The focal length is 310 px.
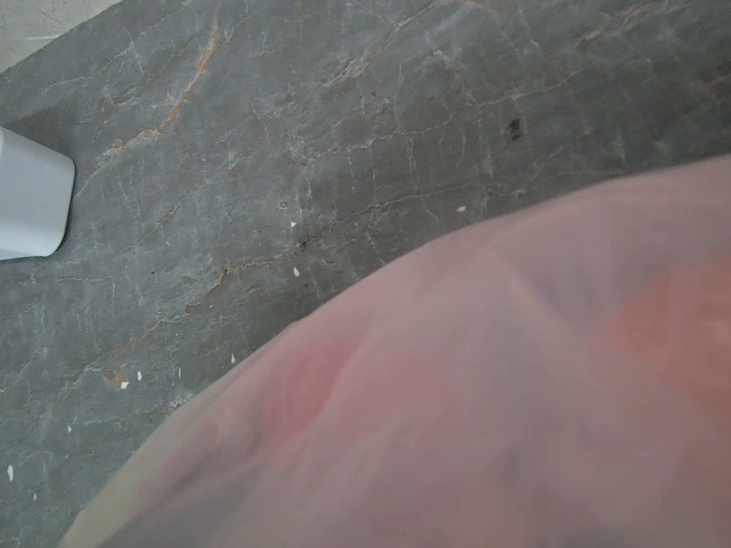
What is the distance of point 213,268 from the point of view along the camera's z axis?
0.18m

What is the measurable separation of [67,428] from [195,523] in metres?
0.22

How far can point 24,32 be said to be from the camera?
28.7 centimetres

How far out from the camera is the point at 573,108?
0.12 metres

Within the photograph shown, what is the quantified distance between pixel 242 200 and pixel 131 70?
0.499ft

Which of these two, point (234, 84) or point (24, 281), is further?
point (24, 281)

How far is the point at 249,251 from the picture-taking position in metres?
0.17

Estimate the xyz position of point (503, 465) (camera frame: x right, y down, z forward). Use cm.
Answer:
(4.6, 6.0, 10.1)

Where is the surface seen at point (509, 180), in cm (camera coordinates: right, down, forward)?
(6.2, -3.8, 13.0)

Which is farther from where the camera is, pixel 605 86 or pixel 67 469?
pixel 67 469

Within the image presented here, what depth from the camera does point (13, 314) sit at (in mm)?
249

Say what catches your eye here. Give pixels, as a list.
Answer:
- bag (522, 379)

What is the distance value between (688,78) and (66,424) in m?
0.38

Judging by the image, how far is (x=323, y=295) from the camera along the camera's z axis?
0.508ft

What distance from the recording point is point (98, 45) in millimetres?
250

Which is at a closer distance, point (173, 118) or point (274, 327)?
point (274, 327)

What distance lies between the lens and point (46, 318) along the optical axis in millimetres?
234

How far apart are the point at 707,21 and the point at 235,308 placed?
23.5 centimetres
